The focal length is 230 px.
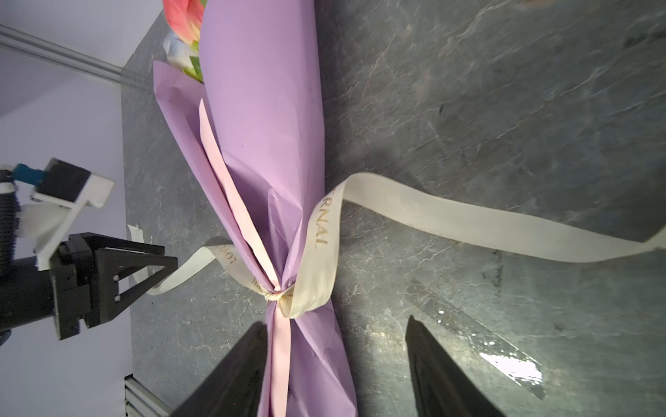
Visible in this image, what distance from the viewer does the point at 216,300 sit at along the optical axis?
340 millimetres

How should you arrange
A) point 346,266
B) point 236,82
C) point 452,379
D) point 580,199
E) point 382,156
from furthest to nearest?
point 346,266 → point 382,156 → point 236,82 → point 580,199 → point 452,379

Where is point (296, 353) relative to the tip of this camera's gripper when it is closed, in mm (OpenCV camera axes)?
(-31, 63, 91)

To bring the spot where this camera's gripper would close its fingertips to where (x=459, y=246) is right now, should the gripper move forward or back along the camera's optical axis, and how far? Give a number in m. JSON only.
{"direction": "forward", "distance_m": 0.069}

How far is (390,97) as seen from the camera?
0.192 m

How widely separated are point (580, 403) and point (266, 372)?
0.199m

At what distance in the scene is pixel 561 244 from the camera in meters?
0.134

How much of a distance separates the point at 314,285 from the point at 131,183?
0.619m

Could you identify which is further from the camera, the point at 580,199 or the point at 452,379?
the point at 580,199

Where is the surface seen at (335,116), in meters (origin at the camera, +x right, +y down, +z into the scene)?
(-0.001, -0.075, 0.222)

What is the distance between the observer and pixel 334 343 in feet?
0.631

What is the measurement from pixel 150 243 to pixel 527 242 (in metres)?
0.610

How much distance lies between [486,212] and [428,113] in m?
0.078

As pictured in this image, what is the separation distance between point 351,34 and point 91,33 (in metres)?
0.662

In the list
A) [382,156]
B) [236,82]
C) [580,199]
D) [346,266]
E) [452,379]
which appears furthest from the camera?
[346,266]

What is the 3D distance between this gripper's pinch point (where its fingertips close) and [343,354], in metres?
0.125

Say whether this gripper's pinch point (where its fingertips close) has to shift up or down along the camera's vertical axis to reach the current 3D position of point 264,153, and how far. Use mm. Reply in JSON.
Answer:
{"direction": "up", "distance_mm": 82}

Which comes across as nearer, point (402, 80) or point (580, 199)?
point (580, 199)

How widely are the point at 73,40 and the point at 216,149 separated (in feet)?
2.180

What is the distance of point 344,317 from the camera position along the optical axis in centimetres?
21.6

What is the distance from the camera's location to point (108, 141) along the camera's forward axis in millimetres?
596

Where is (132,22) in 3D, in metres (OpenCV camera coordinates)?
(-0.432, -0.352, 0.492)

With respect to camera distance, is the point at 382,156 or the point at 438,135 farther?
the point at 382,156

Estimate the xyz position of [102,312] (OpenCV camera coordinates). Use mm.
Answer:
(-232, 104, 232)

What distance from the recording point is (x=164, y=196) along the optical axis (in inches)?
17.52

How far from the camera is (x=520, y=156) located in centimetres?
14.5

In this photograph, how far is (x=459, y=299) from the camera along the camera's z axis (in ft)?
0.536
